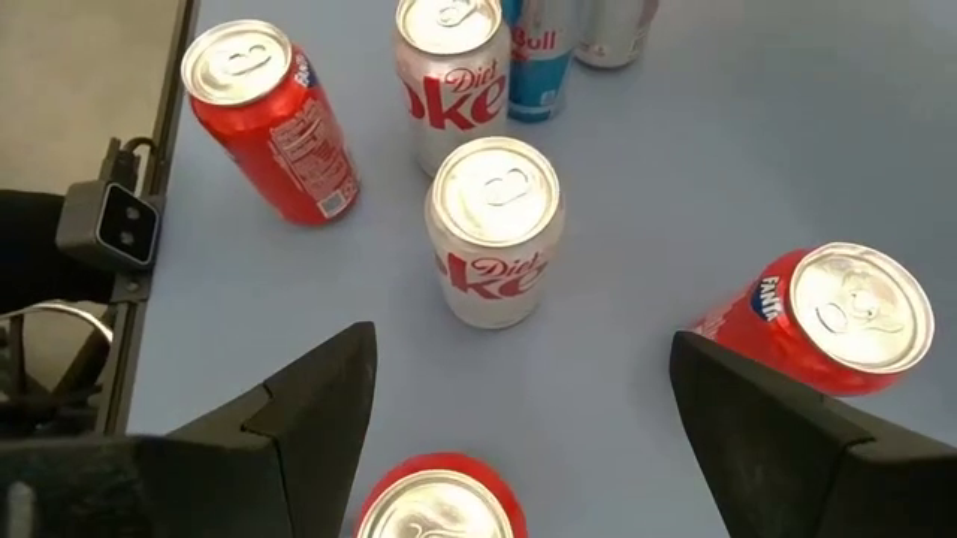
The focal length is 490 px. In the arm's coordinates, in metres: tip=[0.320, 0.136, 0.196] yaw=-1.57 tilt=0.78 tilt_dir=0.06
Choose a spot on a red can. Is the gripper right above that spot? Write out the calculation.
Red can: at (257, 96)
Where the gripper would land: (523, 436)
Error right in the image: about -0.125 m
Error up in the image: about 0.145 m
Image right, in the arm's axes = (cos(yaw), sin(yaw)) = (cos(-1.57), sin(-1.57)) = (0.001, -1.000)
Image up, in the arm's axes = (-sin(yaw), cos(yaw)) = (1.000, 0.001)
Move = error right * image right + error up * image up = -0.125 * (0.001, -1.000) + 0.145 * (1.000, 0.001) = (0.145, 0.125) m
Target = tip + move = (0.320, 0.136) + (0.145, 0.125) = (0.465, 0.261) m
Length of the move = sqrt(0.145^2 + 0.125^2) = 0.191 m
Lined up (within 0.02 m)? 0.191 >= 0.02, so no
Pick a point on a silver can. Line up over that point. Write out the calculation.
Silver can: at (494, 199)
Where the gripper would land: (523, 436)
Error right in the image: about -0.011 m
Error up in the image: about 0.086 m
Image right, in the arm's axes = (cos(yaw), sin(yaw)) = (cos(-1.57), sin(-1.57)) = (0.001, -1.000)
Image up, in the arm's axes = (-sin(yaw), cos(yaw)) = (1.000, 0.001)
Move = error right * image right + error up * image up = -0.011 * (0.001, -1.000) + 0.086 * (1.000, 0.001) = (0.086, 0.011) m
Target = tip + move = (0.320, 0.136) + (0.086, 0.011) = (0.406, 0.147) m
Length of the move = sqrt(0.086^2 + 0.011^2) = 0.087 m
Already lined up (within 0.02 m)? 0.087 >= 0.02, so no
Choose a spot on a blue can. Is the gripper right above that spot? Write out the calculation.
Blue can: at (543, 47)
Where the gripper would land: (523, 436)
Error right in the image: about 0.019 m
Error up in the image: about 0.224 m
Image right, in the arm's axes = (cos(yaw), sin(yaw)) = (cos(-1.57), sin(-1.57)) = (0.001, -1.000)
Image up, in the arm's axes = (-sin(yaw), cos(yaw)) = (1.000, 0.001)
Move = error right * image right + error up * image up = 0.019 * (0.001, -1.000) + 0.224 * (1.000, 0.001) = (0.224, -0.019) m
Target = tip + move = (0.320, 0.136) + (0.224, -0.019) = (0.544, 0.117) m
Length of the move = sqrt(0.224^2 + (-0.019)^2) = 0.225 m
Lined up (within 0.02 m)? 0.225 >= 0.02, so no
